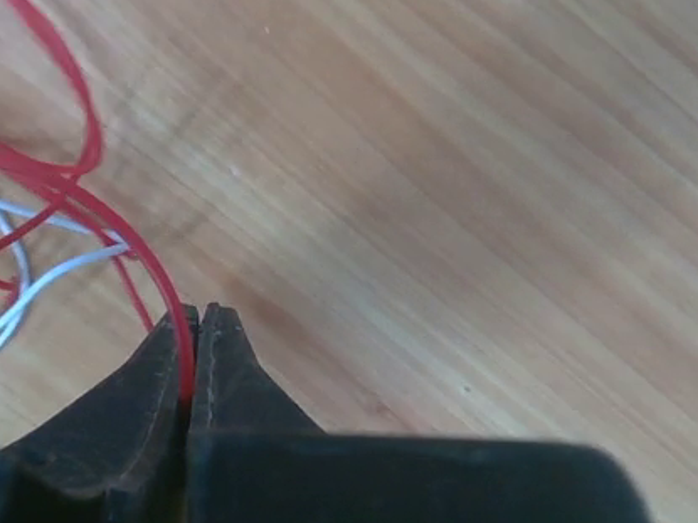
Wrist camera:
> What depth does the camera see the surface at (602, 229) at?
Close to 16.6 centimetres.
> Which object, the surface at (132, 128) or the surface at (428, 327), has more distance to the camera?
That would be the surface at (428, 327).
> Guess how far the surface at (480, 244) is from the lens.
Looks like 16.6 centimetres.
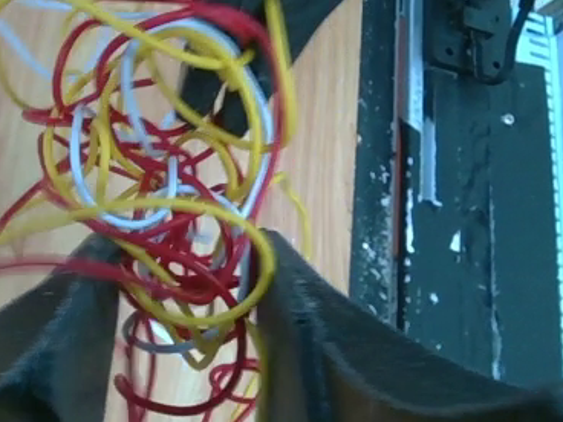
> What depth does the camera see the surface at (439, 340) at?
Close to 44.0 centimetres.
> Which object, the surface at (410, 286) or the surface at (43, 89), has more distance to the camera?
That would be the surface at (410, 286).
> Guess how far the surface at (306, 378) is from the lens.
Looks like 9.0 centimetres.
